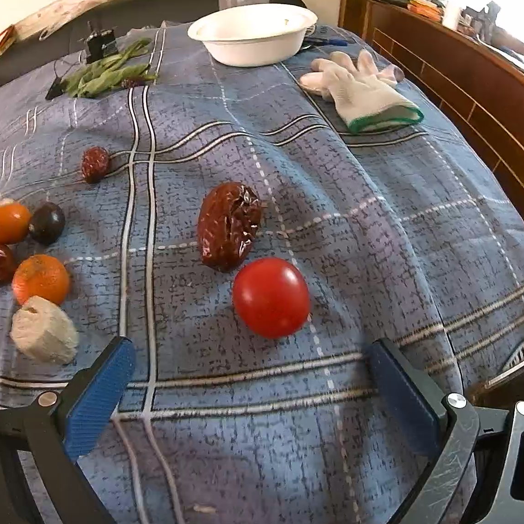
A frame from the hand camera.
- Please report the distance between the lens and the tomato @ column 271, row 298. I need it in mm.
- Close to 101 millimeters.
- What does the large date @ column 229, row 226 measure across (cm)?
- I'd estimate 3 centimeters.
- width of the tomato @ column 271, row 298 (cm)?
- I'd put it at 3 centimeters.
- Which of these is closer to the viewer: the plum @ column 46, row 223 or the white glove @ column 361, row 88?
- The closer one is the plum.
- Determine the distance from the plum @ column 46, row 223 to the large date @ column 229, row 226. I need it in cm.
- That's roughly 11 centimeters.
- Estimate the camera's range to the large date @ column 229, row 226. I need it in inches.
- Roughly 5 inches from the viewpoint.
